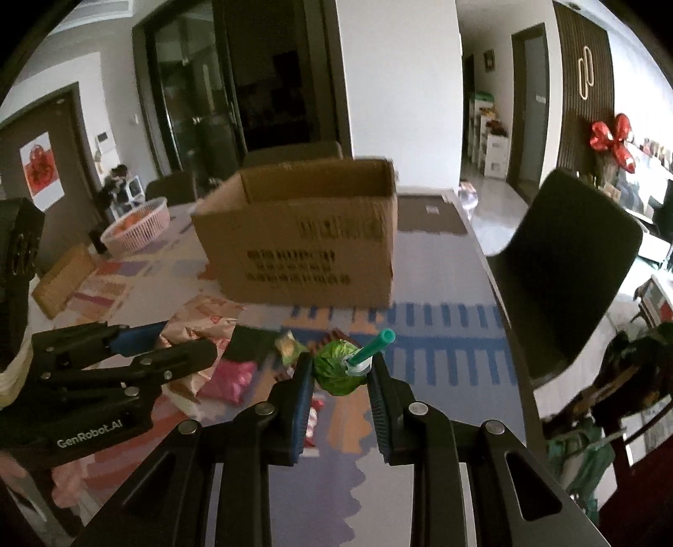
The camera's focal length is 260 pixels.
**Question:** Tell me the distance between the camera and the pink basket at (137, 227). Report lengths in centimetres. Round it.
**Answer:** 53

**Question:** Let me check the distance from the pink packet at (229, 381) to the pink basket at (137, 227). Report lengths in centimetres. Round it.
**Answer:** 59

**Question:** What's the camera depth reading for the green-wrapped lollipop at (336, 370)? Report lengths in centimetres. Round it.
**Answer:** 10

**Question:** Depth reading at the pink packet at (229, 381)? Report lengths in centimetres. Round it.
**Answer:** 24

